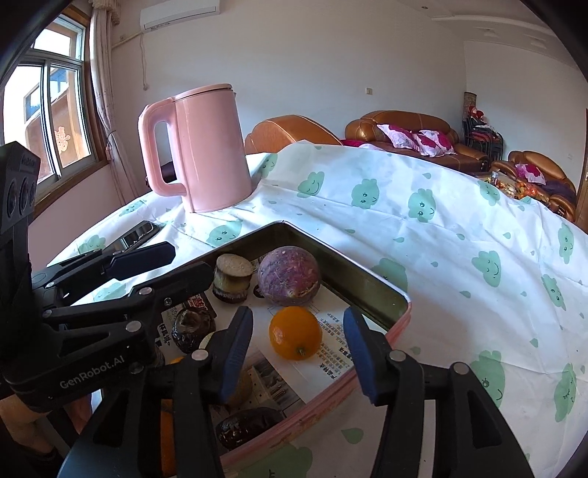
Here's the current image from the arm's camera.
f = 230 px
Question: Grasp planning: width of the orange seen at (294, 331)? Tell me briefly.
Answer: roughly 3.5 cm

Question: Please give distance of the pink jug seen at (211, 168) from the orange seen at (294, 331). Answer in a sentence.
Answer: They're about 30.5 cm apart.

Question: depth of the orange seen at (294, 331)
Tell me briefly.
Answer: 13.5 cm or so.

